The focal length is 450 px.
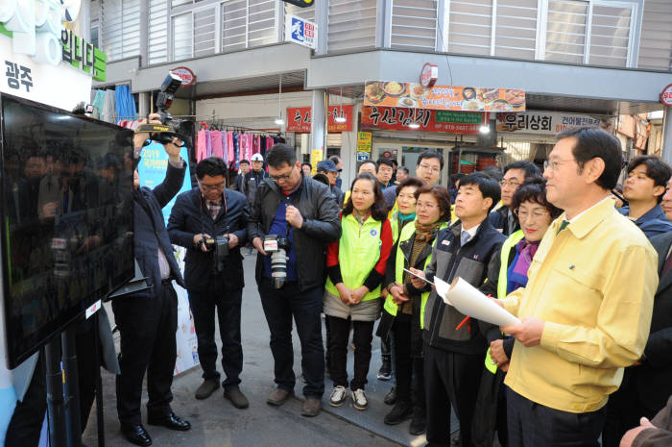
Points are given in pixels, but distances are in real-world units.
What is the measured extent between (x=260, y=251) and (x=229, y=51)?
10171 mm

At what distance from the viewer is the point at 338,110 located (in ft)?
39.7

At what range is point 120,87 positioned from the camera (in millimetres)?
14297

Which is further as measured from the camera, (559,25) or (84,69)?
(559,25)

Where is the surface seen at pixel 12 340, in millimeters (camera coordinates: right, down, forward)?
(-941, 341, 1308)

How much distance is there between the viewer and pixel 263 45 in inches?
451

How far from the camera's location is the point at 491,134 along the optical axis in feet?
40.5

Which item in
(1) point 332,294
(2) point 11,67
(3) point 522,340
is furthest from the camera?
(1) point 332,294

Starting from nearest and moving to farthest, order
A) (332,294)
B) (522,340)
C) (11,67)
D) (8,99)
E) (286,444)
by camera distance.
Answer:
(8,99)
(522,340)
(11,67)
(286,444)
(332,294)

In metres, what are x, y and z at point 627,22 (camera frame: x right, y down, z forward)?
(6.75, -4.64, 10.39)

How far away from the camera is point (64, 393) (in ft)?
6.82

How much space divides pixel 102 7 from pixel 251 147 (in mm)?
8659

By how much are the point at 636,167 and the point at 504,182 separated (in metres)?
1.05

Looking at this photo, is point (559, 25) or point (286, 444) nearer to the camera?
point (286, 444)

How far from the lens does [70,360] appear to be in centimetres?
202

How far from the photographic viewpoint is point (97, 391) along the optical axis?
2.49m

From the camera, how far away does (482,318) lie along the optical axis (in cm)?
172

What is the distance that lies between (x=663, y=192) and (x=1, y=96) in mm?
3518

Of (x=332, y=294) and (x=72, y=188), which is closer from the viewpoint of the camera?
(x=72, y=188)

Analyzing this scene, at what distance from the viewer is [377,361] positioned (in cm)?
450

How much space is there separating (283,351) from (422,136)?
32.8 ft

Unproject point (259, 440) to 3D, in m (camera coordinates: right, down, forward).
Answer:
(-0.53, 1.50, 3.10)

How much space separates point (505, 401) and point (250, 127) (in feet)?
43.0
